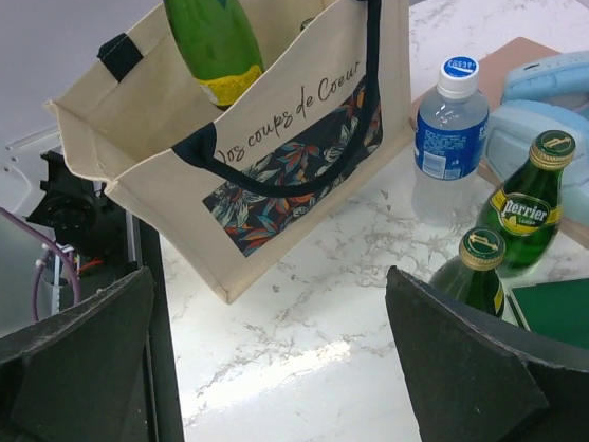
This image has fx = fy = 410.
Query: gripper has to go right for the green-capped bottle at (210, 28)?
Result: No.
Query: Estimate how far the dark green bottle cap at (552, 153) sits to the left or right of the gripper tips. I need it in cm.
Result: From here, 20.4 centimetres to the right.
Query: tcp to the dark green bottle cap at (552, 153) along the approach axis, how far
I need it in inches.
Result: That'd be 5.8 inches.
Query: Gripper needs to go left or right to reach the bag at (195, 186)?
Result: The bag at (195, 186)? left.
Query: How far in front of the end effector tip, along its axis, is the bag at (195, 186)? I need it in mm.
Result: 186 millimetres more.
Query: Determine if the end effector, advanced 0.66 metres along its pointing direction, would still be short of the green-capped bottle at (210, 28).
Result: No.
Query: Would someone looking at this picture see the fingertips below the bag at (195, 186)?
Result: Yes.
